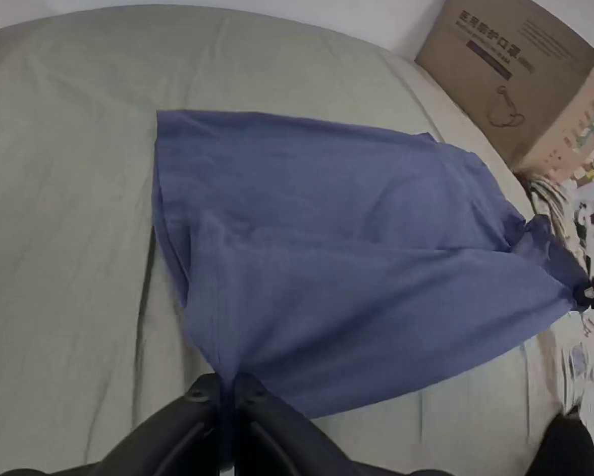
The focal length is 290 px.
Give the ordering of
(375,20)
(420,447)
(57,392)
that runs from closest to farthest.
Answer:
1. (57,392)
2. (420,447)
3. (375,20)

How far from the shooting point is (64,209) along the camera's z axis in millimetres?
193

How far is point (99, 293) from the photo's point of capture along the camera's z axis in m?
0.174

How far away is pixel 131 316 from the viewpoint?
176 mm

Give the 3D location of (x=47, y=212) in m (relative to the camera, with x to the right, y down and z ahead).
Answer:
(-0.216, -0.026, 0.185)

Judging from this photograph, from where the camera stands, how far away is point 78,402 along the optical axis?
0.129m

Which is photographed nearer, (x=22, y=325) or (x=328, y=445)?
(x=328, y=445)

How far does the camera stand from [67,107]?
0.259 m

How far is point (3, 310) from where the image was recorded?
130 millimetres

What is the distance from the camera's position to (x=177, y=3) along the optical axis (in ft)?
1.960

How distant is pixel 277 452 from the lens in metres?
0.061

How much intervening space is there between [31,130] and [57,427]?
1.069ft

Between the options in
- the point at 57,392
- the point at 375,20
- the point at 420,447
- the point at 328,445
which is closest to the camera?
the point at 328,445

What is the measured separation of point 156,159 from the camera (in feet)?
0.832

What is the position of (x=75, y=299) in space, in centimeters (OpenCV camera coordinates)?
(-16.0, 4.6, 16.3)

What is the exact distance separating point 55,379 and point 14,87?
44.8 cm

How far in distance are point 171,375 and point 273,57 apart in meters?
0.554

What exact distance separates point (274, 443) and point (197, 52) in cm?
55.2

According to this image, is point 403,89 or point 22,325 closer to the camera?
point 22,325

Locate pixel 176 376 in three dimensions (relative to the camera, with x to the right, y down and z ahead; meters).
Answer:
(-0.078, 0.095, 0.168)

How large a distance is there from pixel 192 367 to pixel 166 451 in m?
0.133

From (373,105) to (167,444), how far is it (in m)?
0.579
